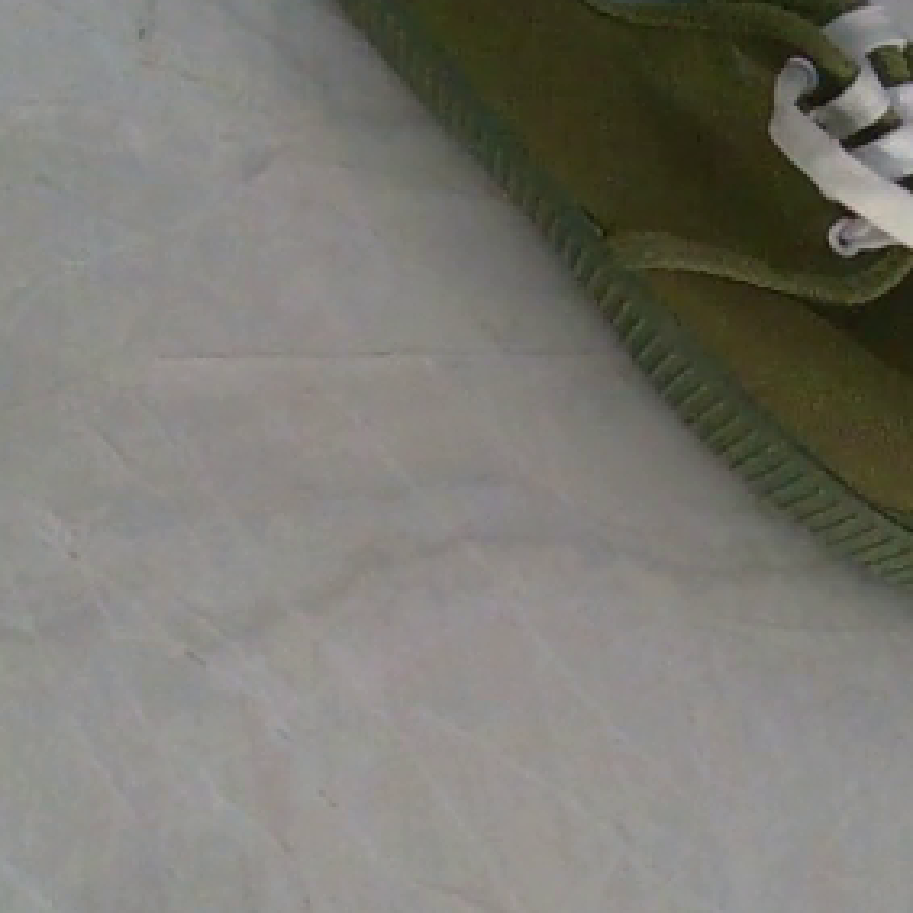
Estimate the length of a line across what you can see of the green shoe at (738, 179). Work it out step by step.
True size: about 8.0 cm
Edge pixels: (596, 297), (905, 43)
Size in pixels = sqrt((905 - 596)^2 + (297 - 43)^2) = 400 px
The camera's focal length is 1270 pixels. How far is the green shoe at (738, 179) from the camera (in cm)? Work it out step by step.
Distance from the camera = focal length * true size / size in pixels = 1270 * 8.0 / 400 = 25.4 cm
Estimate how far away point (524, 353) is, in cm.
29.4
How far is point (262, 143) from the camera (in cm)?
29.0
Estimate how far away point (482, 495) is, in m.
0.28
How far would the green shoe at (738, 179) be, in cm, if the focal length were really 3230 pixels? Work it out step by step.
Distance from the camera = focal length * true size / size in pixels = 3230 * 8.0 / 400 = 64.6 cm
